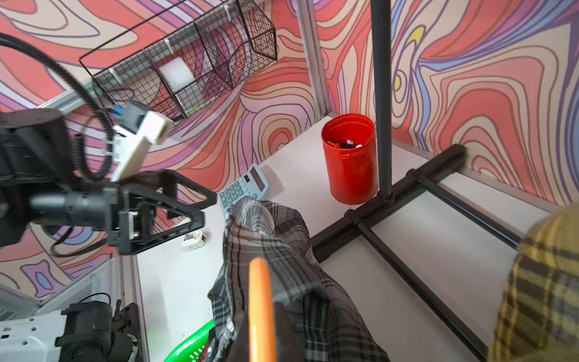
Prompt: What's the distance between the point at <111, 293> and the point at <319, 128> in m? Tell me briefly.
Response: About 0.719 m.

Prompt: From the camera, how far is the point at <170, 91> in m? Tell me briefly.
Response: The point at <170, 91> sits about 0.451 m away.

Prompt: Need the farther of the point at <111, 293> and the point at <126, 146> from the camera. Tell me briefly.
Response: The point at <111, 293> is further.

